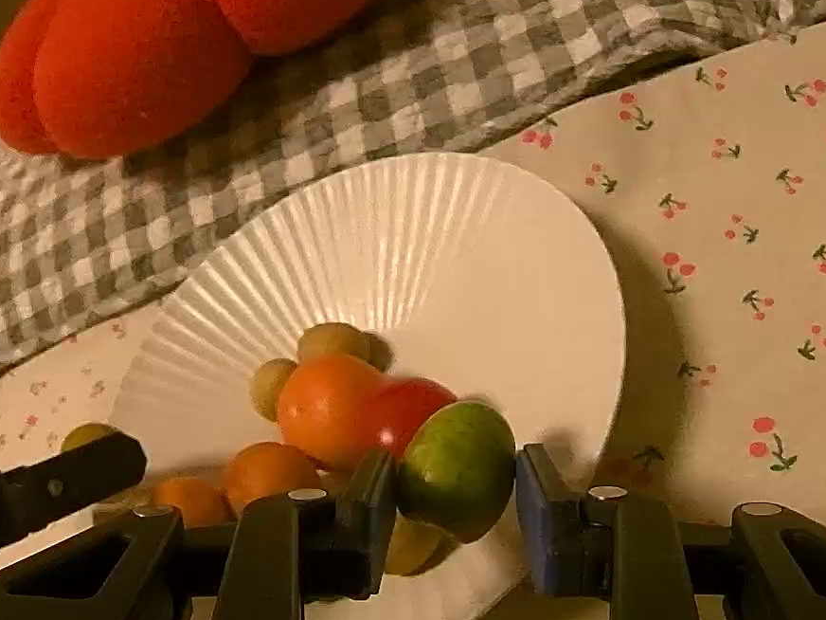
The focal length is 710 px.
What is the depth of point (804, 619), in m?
0.061
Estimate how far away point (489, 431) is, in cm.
13.9
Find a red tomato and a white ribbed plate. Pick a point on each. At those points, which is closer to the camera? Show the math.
Red tomato: at (395, 414), depth ≈ 20.5 cm
White ribbed plate: at (490, 285), depth ≈ 25.2 cm
Depths: 20.5 < 25.2
Closer to the camera: red tomato
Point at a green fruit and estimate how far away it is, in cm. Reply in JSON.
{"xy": [457, 461], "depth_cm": 13.4}
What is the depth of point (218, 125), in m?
0.372
